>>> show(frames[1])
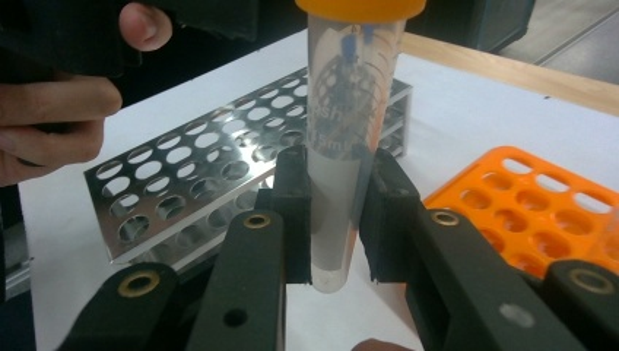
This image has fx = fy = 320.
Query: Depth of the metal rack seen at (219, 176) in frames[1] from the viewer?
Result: That's 21.1 centimetres.
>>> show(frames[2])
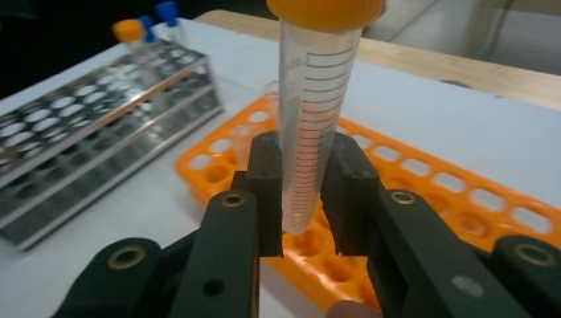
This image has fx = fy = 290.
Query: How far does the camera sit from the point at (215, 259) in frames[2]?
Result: I'd estimate 5.5 centimetres.
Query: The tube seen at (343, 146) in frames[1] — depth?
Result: Roughly 7.2 centimetres from the viewpoint.
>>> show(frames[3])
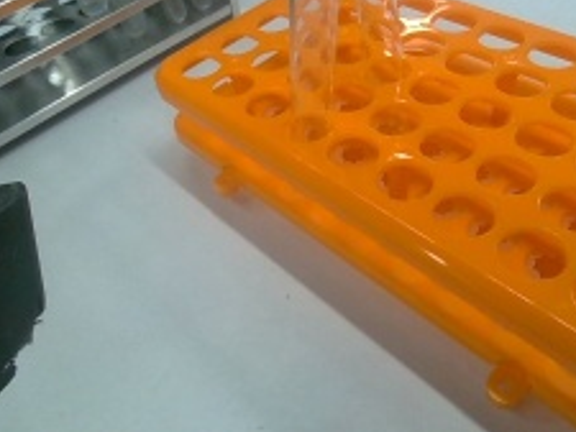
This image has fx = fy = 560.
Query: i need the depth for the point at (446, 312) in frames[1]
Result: Depth: 6.6 centimetres.
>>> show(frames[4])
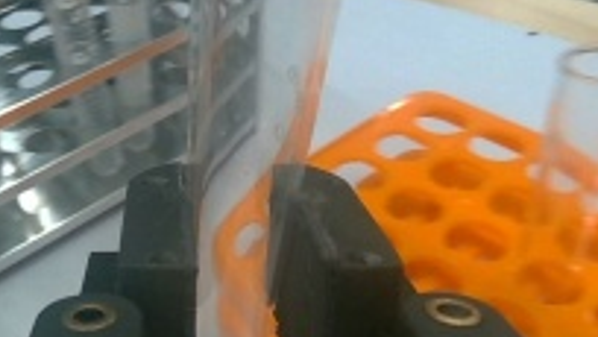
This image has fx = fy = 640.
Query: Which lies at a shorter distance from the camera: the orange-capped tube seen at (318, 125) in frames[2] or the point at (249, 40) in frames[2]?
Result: The nearer one is the orange-capped tube seen at (318, 125) in frames[2].
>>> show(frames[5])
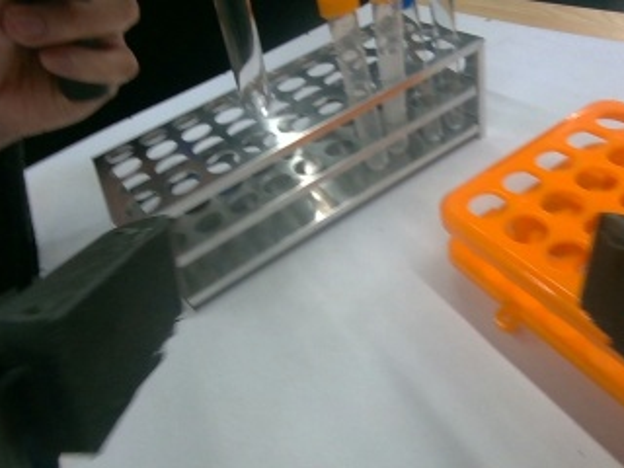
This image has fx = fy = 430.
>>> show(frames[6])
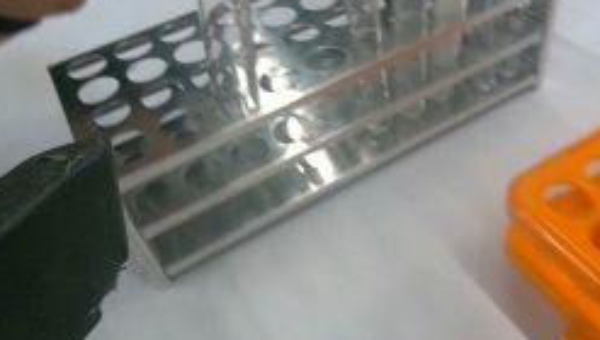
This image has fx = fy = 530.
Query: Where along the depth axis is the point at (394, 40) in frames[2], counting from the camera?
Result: It's 176.2 centimetres away.
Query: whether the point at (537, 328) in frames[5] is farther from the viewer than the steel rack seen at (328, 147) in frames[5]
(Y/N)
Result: N
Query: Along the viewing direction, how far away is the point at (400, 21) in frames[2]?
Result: Somewhere near 192.1 centimetres.
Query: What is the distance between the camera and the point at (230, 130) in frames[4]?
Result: 7.2 centimetres from the camera.
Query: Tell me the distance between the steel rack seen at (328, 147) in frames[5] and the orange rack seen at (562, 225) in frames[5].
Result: That's roughly 14.8 centimetres.
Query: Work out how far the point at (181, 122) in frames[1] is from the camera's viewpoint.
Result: About 40.2 centimetres from the camera.
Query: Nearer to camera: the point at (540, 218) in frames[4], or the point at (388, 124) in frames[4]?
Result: the point at (540, 218) in frames[4]
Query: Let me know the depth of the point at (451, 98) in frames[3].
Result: Looks like 21.0 centimetres.
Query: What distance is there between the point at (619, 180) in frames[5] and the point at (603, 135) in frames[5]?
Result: 3.6 centimetres or so.
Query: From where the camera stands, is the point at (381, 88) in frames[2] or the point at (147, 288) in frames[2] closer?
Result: The point at (147, 288) in frames[2], it seems.
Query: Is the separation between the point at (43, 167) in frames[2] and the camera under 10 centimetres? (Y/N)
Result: N
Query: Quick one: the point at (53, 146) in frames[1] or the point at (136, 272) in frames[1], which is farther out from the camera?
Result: The point at (53, 146) in frames[1], I'd say.
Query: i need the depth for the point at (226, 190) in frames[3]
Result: Roughly 23.8 centimetres.
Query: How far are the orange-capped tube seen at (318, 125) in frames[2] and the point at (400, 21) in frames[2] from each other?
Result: They're about 220.6 centimetres apart.
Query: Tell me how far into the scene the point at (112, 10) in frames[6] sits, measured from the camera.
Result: 45.0 centimetres from the camera.
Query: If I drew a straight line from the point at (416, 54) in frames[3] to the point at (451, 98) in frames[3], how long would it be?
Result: Around 3.4 centimetres, point to point.
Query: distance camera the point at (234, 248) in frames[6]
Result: Somewhere near 26.5 centimetres.
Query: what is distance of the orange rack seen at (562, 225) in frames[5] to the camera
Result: I'd estimate 16.9 centimetres.
